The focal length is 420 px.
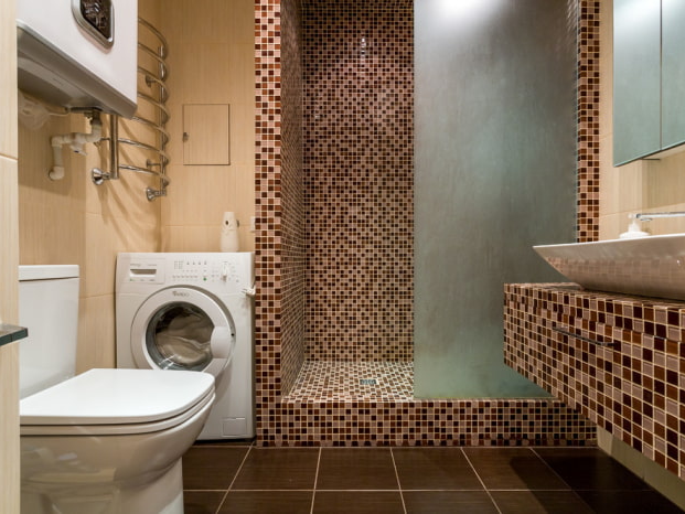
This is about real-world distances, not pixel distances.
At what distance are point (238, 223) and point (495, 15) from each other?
1.77 m

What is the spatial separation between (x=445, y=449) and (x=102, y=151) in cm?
213

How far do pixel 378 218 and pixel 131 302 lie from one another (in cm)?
158

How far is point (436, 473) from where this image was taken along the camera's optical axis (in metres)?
1.73

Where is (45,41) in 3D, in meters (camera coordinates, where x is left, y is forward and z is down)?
(0.78, 1.12, -0.57)

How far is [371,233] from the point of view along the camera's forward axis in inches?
113

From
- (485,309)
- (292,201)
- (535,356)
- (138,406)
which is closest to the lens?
(138,406)

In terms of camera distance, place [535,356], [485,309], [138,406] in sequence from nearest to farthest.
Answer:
1. [138,406]
2. [535,356]
3. [485,309]

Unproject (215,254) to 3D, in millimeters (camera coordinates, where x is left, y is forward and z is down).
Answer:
(615, 2047, -13)

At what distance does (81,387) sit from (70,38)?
1.05 meters

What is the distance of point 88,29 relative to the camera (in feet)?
4.22

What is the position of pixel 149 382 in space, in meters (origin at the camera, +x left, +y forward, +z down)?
(0.64, 1.40, 0.42)

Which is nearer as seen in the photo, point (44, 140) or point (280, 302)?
point (44, 140)

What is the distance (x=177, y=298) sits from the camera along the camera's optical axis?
79.5 inches

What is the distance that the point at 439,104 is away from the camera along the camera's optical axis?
1950 millimetres

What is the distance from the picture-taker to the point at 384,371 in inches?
103

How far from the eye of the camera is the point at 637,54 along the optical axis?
5.24 feet

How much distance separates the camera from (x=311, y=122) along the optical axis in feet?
9.31

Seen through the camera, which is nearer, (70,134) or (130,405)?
(130,405)

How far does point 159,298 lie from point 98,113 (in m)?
0.87

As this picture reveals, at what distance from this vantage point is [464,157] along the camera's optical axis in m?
1.96

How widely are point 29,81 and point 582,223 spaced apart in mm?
2244
